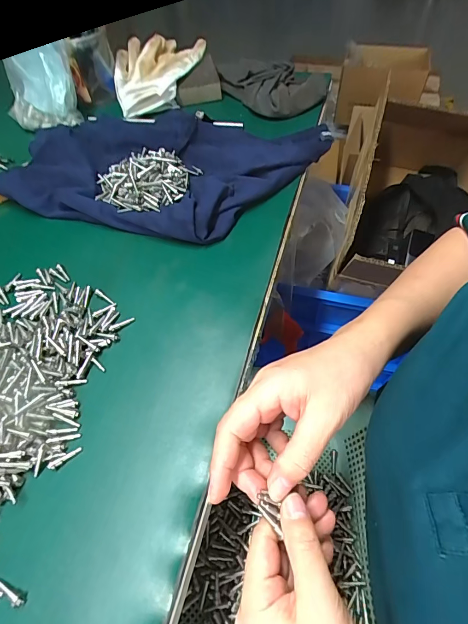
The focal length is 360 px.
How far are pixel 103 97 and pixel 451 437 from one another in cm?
63.7

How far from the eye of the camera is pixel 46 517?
0.826ft

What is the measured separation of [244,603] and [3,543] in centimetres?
16.7

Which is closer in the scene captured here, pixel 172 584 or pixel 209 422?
pixel 172 584

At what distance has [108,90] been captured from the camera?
0.565 meters

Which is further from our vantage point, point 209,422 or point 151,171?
point 151,171

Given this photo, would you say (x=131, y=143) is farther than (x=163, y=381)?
Yes

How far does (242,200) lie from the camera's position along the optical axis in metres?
0.404

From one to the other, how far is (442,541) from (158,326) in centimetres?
24.9

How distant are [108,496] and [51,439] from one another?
0.207 ft

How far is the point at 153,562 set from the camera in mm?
230

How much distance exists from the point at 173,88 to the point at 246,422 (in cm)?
50.4

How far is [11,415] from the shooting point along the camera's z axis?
0.279 m

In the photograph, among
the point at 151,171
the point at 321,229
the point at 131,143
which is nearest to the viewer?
the point at 151,171

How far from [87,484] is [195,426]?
86 mm

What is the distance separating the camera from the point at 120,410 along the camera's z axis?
291 millimetres

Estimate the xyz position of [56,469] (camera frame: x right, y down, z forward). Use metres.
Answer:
(-0.130, 0.115, 0.267)

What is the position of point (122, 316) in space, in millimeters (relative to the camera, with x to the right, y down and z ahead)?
(-105, 5, 342)

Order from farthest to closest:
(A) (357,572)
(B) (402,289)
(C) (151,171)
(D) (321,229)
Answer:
(D) (321,229) > (C) (151,171) > (A) (357,572) > (B) (402,289)

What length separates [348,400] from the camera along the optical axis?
8.94 inches

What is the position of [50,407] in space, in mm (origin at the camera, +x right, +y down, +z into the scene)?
(-144, 75, 286)

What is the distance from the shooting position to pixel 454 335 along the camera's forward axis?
21.1 centimetres

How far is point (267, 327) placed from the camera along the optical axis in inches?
21.79
